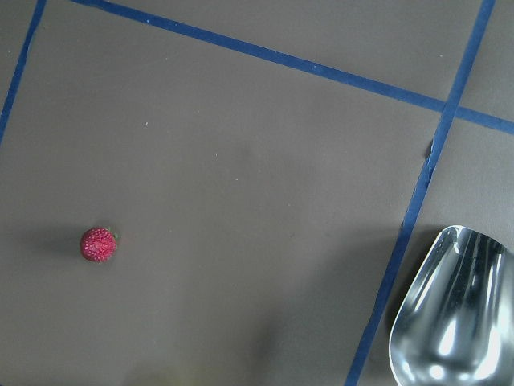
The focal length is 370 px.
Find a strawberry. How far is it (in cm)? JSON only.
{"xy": [97, 241], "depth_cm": 33.3}
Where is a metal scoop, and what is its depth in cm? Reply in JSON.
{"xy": [452, 337], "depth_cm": 30.3}
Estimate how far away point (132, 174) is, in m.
0.354
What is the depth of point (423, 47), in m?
0.322
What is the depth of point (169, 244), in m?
0.350
